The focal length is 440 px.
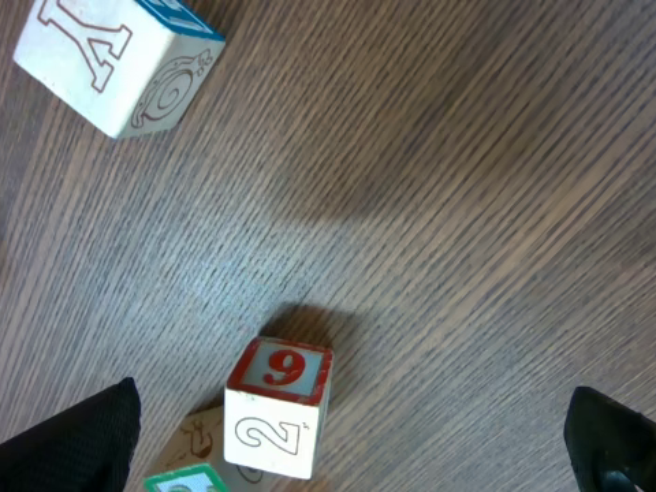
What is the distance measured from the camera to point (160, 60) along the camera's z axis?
102 millimetres

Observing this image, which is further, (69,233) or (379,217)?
(69,233)

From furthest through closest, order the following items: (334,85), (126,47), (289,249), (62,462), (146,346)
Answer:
(146,346) → (289,249) → (334,85) → (126,47) → (62,462)

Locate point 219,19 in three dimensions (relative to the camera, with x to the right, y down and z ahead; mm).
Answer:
(-30, -63, 124)

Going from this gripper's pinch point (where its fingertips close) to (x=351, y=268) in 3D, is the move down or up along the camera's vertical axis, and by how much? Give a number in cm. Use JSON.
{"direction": "up", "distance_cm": 2.7}

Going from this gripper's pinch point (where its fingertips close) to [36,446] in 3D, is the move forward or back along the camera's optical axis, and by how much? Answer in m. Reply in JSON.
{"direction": "back", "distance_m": 0.026}

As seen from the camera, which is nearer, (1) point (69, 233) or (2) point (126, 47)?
(2) point (126, 47)

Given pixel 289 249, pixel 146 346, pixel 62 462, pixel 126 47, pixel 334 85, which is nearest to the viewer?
pixel 62 462

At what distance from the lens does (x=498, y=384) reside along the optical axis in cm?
14.8

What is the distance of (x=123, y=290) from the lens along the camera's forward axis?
0.540 ft

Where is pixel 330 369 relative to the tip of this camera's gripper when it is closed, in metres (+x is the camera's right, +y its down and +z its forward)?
(-0.004, 0.006, 0.051)

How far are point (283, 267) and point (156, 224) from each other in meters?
0.045

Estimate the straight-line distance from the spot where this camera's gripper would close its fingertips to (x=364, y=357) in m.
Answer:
0.061

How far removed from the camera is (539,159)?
12.0 cm

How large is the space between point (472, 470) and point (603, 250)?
0.315 feet

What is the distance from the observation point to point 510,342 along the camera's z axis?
14.2 cm

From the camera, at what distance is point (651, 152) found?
0.113 metres

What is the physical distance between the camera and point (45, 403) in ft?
0.642

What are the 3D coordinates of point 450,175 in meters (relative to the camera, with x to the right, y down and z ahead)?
(0.036, -0.020, 0.126)

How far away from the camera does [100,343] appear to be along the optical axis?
176 mm

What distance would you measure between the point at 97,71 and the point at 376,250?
0.087 meters

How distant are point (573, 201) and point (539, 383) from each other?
0.063 metres

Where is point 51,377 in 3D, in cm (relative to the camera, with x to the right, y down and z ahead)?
(-11.4, 5.5, 18.9)

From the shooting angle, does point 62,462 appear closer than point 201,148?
Yes

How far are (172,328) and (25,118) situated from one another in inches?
3.34

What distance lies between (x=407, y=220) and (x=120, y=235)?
0.323 ft

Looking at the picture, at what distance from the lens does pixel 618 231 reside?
122mm
